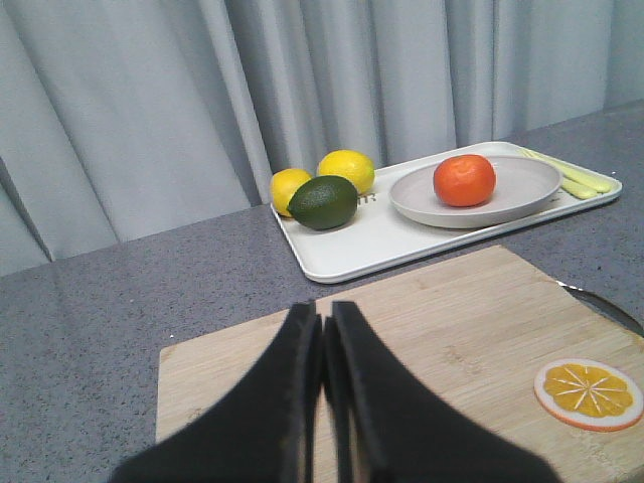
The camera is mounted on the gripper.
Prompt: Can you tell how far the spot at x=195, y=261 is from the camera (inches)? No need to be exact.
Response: 23 in.

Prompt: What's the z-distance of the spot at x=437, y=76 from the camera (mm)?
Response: 719 mm.

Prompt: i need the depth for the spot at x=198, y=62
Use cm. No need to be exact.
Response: 64 cm.

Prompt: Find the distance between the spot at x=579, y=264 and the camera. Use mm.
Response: 455 mm.

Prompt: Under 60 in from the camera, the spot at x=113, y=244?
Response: Yep.

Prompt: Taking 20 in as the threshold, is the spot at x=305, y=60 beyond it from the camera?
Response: Yep.

